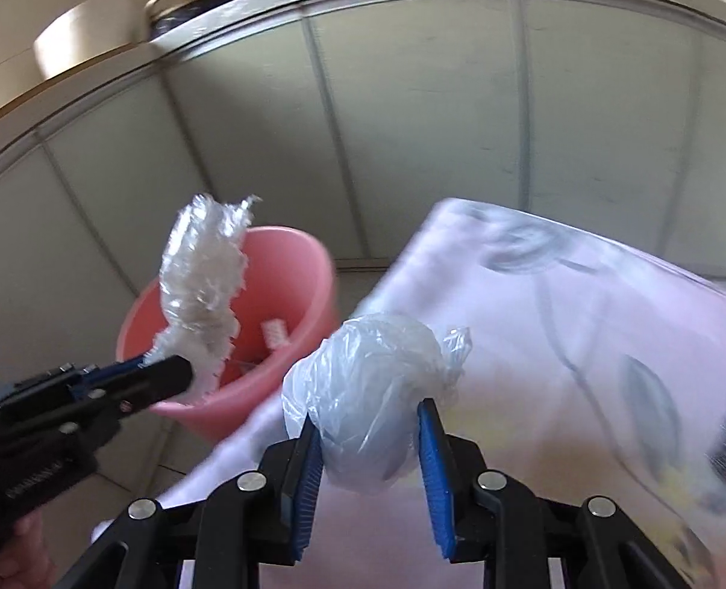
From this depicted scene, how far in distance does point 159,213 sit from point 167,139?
18.2cm

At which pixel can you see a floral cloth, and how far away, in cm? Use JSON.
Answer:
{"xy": [581, 342], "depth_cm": 21.8}

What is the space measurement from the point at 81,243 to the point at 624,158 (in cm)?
108.8

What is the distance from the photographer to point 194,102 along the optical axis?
0.73m

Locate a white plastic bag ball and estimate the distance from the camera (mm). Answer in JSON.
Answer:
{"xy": [370, 396], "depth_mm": 103}

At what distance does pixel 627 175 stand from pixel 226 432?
2.828 feet

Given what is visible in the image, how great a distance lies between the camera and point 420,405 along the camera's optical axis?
0.11 meters

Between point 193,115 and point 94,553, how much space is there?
3.053ft

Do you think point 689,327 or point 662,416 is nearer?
point 662,416

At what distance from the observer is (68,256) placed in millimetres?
506

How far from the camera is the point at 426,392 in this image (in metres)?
0.11

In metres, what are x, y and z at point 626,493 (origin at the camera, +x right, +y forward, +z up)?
(0.144, 0.142, -0.106)

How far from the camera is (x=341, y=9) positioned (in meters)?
0.54

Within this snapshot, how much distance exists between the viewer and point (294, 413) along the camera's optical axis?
11.2cm

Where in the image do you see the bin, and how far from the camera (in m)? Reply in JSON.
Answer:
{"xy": [303, 275], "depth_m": 0.392}

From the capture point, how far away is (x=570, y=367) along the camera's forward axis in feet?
0.68

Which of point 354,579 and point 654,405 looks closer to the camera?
point 354,579

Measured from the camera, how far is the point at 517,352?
22.6cm

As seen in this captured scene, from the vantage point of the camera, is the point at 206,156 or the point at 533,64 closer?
the point at 533,64

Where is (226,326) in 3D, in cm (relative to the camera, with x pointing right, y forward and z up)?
(-6.4, 16.6, -1.5)
